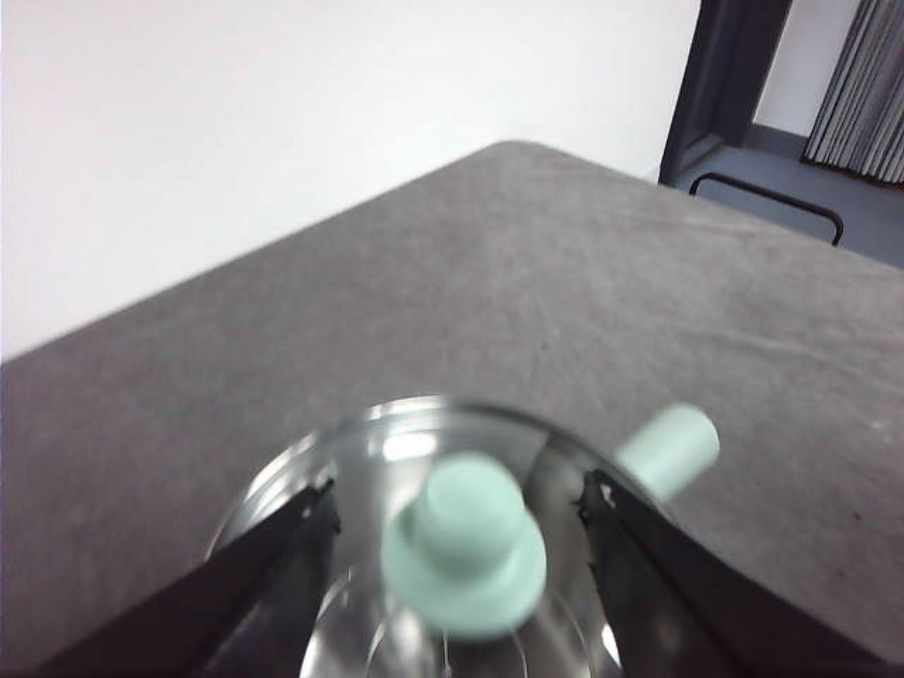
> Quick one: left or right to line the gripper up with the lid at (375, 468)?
left
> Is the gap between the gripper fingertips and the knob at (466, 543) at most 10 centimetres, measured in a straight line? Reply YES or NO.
YES
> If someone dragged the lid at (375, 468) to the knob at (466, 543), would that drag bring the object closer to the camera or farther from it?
closer
